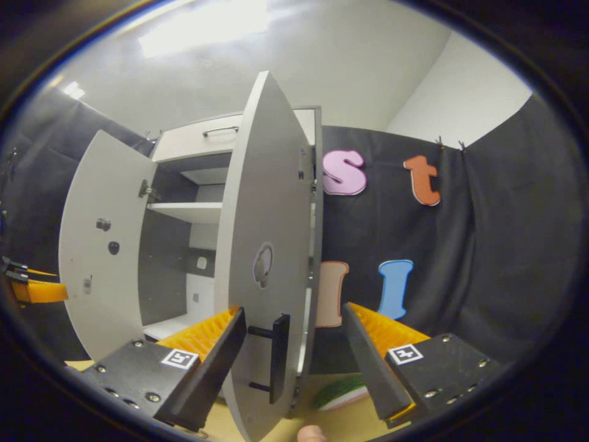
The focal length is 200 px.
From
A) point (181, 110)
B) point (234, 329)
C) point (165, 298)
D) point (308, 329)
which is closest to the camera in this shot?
point (234, 329)

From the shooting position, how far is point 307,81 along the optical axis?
1.40 metres

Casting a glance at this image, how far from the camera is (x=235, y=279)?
152 millimetres

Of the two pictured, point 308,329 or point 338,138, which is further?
point 338,138

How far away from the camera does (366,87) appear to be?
138.6 cm

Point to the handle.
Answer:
(277,355)

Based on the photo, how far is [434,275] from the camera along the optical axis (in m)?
0.66

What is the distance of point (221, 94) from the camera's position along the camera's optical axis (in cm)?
132.0

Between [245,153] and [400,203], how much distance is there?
74.8 centimetres

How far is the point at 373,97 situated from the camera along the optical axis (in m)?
1.52

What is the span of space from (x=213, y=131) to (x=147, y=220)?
0.36 metres

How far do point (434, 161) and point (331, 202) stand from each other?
2.029 ft

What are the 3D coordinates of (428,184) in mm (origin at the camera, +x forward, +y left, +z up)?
(739, -614, 193)

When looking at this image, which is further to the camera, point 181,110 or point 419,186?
point 181,110

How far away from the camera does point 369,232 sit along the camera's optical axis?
0.73 meters

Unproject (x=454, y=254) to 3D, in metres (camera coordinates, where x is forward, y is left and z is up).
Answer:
(0.652, -0.715, -0.162)

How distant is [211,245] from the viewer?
0.69 metres

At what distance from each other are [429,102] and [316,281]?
1.85 m
